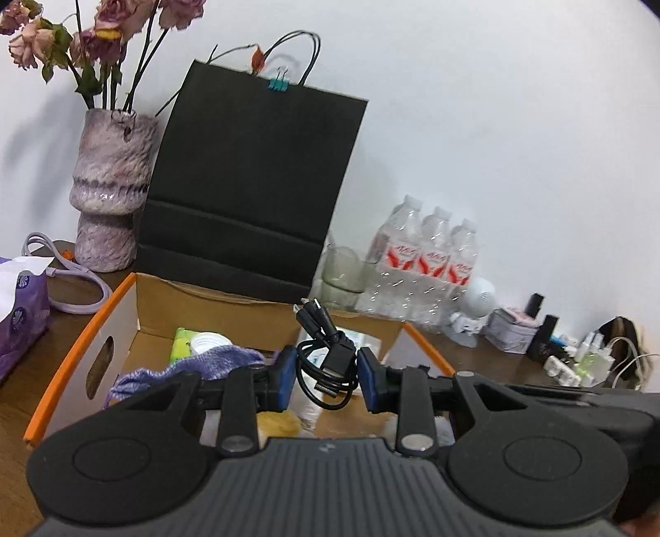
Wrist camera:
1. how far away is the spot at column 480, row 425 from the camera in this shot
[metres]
0.062 m.
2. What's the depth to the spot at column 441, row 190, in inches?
20.6 in.
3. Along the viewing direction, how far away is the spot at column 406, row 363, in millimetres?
356 mm.
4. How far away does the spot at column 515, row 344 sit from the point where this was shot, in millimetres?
581 mm.
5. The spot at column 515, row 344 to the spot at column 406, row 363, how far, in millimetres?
393 mm.
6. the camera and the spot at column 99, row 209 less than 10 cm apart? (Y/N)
N.
